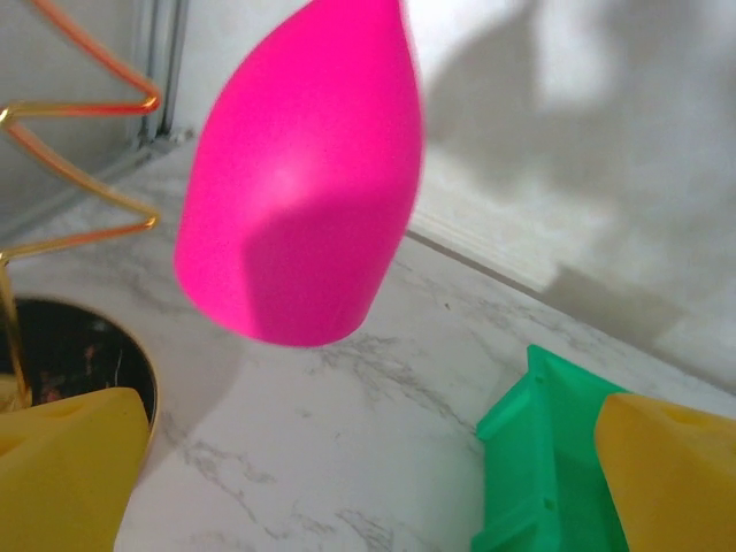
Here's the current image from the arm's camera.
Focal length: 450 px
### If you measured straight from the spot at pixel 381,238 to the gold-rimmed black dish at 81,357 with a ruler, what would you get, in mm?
I'd say 207 mm.

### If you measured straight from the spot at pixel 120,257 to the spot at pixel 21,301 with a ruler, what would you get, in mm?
I'd say 88 mm.

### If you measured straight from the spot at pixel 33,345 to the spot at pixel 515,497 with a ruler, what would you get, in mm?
I'd say 295 mm.

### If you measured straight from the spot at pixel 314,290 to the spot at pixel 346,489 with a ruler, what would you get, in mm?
I'd say 184 mm.

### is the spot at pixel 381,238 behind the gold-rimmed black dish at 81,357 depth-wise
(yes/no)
No

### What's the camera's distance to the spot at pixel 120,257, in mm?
Looks like 346 mm.

